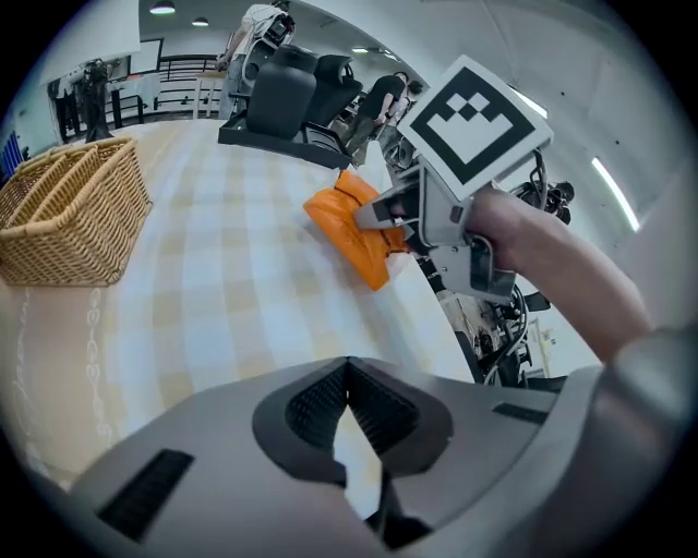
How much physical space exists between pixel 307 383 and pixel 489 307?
3.560 m

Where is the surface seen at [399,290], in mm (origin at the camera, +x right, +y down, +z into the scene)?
(82, 20, 257)

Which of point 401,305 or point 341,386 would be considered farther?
point 401,305

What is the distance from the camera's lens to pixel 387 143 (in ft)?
7.050

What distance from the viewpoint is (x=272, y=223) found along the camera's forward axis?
7.89 inches

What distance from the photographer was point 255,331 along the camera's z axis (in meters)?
0.135

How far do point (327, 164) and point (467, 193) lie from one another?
1.241 ft

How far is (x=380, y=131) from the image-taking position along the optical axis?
201.4 cm

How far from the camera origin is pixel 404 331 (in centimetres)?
21.9

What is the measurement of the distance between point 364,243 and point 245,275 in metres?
0.143

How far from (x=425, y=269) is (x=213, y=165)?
60.26 inches

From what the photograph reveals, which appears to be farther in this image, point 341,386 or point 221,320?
point 221,320

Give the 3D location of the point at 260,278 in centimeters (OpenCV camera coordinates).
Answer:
(-9.3, 0.0, 16.0)

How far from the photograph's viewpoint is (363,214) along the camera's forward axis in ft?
0.569

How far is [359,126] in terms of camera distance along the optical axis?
6.201 feet

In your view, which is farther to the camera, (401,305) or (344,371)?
(401,305)

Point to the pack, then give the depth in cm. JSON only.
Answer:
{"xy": [354, 234], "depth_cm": 20.6}

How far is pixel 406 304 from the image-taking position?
0.248 meters
